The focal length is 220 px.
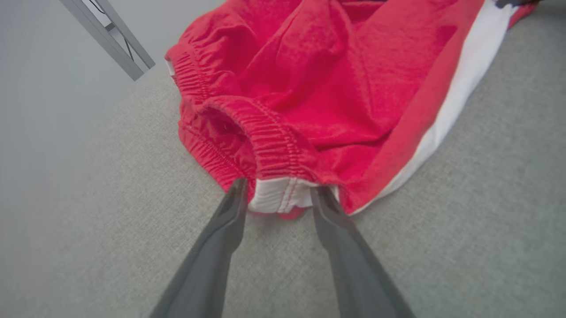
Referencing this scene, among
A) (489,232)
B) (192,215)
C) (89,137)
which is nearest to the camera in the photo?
(489,232)

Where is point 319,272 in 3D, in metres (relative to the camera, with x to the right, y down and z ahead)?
(0.018, 0.055, 0.101)

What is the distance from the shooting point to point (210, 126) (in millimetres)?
144

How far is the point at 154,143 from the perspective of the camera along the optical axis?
0.599 ft

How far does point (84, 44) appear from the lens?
0.414m

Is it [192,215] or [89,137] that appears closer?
[192,215]

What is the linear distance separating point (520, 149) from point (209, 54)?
19.8 centimetres

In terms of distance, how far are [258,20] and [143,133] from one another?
0.142 metres

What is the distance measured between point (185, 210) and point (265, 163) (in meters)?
0.073

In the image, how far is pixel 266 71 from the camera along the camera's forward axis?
0.156m

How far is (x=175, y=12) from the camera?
0.508m

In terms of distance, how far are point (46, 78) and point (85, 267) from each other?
1.551ft

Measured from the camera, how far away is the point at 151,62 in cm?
52.7

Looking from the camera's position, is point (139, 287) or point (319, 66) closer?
point (139, 287)

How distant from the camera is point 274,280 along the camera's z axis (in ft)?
0.336

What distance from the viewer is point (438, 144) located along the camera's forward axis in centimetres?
11.9

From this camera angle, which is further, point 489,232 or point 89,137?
point 89,137

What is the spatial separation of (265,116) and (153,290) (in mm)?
107

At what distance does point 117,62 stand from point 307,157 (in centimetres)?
56.3

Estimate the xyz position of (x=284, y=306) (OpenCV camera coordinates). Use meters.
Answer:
(0.002, 0.069, 0.097)

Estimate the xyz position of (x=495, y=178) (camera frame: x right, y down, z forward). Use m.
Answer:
(0.110, 0.013, 0.108)

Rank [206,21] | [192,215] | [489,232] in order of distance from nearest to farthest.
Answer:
1. [489,232]
2. [192,215]
3. [206,21]

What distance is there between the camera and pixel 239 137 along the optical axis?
0.141m
